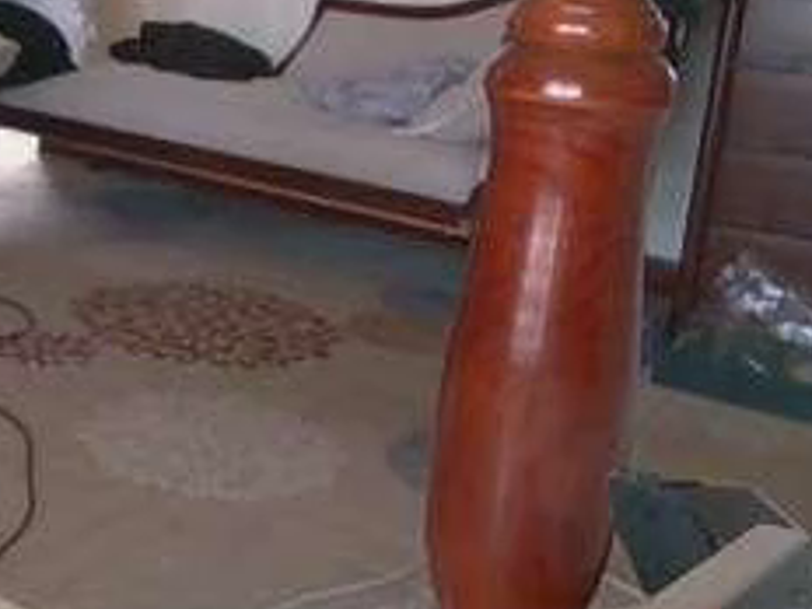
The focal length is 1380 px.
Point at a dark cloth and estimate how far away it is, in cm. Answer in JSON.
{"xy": [166, 43], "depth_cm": 408.7}
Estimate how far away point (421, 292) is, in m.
3.401
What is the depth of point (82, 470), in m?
2.156
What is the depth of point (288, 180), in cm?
336.0
